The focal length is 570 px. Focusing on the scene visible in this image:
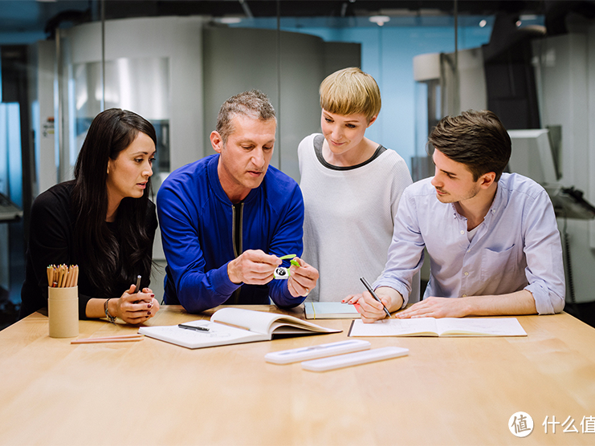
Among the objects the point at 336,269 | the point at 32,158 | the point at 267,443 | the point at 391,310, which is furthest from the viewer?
the point at 32,158

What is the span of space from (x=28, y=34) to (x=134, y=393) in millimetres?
4239

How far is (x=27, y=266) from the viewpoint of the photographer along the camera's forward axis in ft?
7.21

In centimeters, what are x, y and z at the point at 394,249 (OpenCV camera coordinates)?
(39, 11, 231)

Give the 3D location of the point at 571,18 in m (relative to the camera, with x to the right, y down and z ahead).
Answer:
(2.19, -1.64, 4.60)

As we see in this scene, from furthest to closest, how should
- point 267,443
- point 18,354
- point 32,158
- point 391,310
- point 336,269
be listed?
point 32,158 → point 336,269 → point 391,310 → point 18,354 → point 267,443

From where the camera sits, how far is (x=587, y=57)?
462 centimetres

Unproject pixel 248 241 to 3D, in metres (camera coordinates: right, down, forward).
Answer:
(-0.20, 0.07, 2.31)

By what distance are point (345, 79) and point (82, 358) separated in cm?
153

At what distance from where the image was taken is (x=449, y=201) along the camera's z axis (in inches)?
85.9

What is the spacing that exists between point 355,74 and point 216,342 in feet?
4.42

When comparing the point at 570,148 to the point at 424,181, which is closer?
the point at 424,181

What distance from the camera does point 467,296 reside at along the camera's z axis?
2.23 meters

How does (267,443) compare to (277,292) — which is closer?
(267,443)

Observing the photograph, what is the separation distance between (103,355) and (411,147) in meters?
3.48

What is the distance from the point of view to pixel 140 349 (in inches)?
64.4

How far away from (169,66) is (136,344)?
335 cm

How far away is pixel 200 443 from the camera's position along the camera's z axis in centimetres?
106

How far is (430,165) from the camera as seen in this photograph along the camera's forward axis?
4598 mm

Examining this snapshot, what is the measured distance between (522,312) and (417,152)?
2715mm

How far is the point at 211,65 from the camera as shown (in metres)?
4.59

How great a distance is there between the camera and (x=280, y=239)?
2.28 meters
